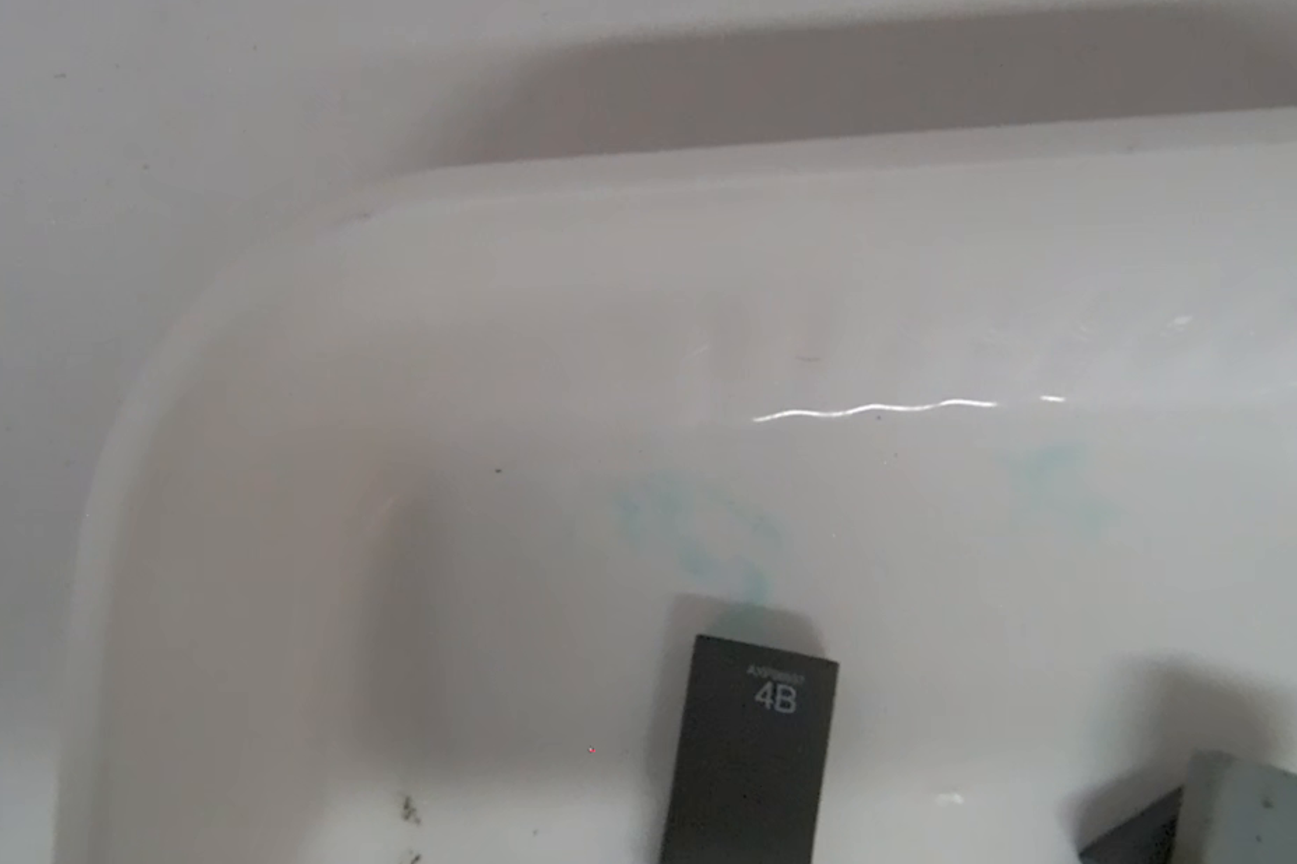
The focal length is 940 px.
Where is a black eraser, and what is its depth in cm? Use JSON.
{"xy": [751, 761], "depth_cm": 16.0}
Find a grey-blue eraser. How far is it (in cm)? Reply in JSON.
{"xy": [1272, 836], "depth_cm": 14.5}
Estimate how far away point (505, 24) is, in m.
0.202
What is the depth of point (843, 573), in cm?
17.4
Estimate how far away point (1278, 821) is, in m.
0.145
